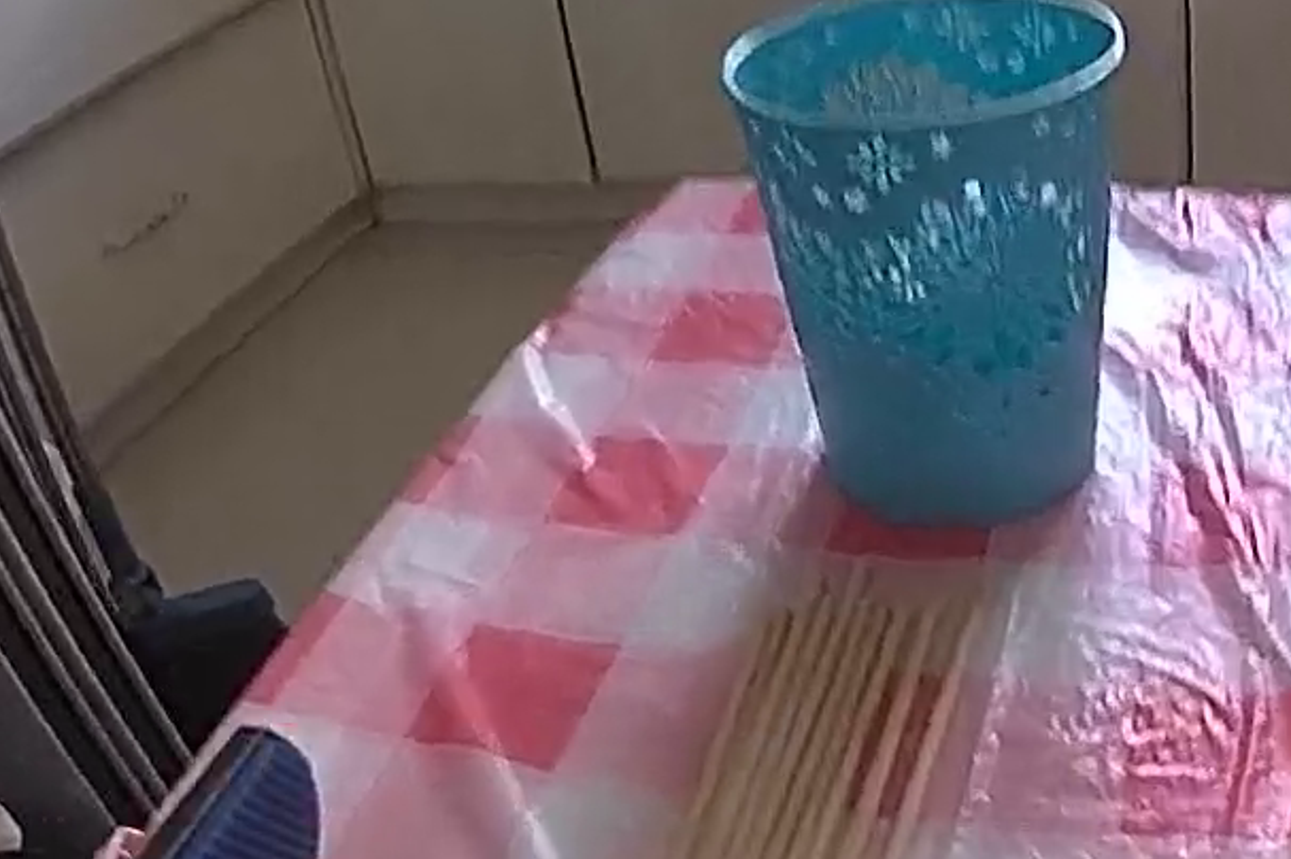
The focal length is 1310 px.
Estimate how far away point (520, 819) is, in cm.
35.4
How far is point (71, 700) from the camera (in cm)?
57.2
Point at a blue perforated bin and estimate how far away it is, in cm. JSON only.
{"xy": [930, 158], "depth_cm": 36.3}
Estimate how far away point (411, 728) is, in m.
0.388
